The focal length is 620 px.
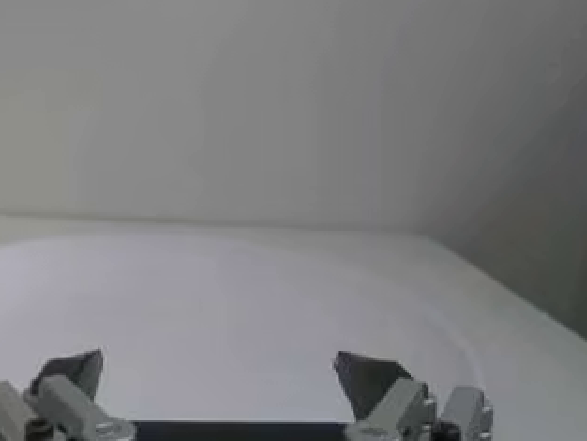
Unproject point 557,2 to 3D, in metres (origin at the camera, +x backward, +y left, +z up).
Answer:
(-0.650, -0.255, 0.214)

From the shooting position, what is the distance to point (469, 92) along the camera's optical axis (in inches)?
25.82

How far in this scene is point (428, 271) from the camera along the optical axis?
556mm

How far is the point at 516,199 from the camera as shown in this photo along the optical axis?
69.9 centimetres

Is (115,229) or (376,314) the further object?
(115,229)

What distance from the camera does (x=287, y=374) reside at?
0.331m

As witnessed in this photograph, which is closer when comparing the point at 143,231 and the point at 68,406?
the point at 68,406

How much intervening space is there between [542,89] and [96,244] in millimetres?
485

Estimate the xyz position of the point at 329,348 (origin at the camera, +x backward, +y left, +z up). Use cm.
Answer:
(-36.1, -1.9, -7.3)

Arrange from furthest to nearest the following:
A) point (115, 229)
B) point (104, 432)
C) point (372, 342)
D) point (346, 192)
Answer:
point (346, 192), point (115, 229), point (372, 342), point (104, 432)

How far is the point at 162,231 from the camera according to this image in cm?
58.9

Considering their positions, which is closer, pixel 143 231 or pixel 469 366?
pixel 469 366

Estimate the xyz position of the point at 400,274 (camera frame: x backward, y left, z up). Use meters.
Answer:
(-0.541, -0.087, -0.046)

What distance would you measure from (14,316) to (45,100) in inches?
11.41

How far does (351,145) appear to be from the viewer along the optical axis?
0.645m

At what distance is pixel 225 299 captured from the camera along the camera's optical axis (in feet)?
1.356

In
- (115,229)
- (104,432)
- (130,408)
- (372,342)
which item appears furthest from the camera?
(115,229)

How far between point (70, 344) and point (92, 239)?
0.386 ft

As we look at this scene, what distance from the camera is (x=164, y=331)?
36.2cm

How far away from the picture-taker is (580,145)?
0.697 meters

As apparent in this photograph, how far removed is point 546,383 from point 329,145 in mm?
335

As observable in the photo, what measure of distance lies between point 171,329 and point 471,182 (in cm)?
42.1

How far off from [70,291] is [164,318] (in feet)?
0.223
